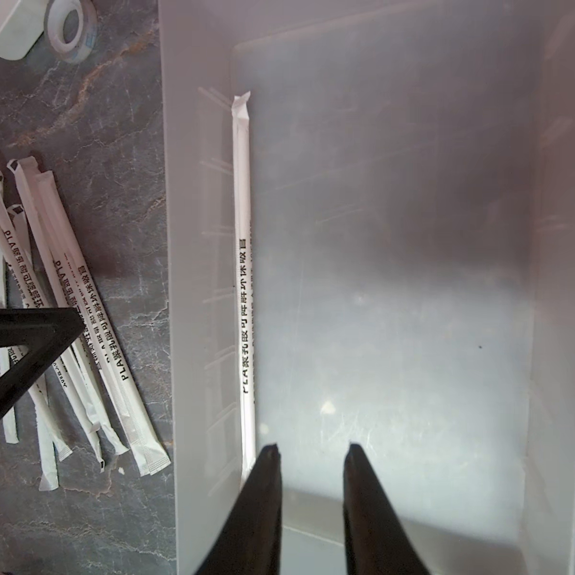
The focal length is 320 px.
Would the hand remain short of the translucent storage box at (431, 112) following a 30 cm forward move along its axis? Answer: No
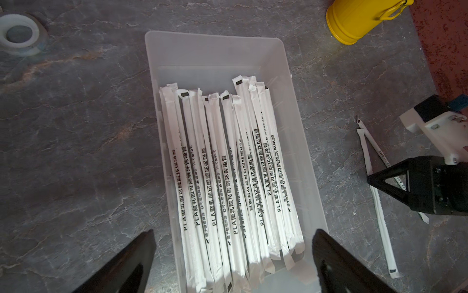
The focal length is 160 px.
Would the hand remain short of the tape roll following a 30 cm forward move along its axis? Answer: No
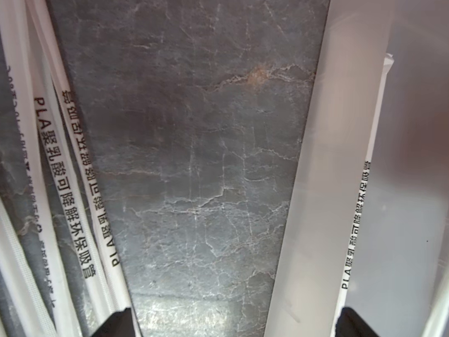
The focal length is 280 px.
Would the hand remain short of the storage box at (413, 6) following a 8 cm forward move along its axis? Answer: Yes
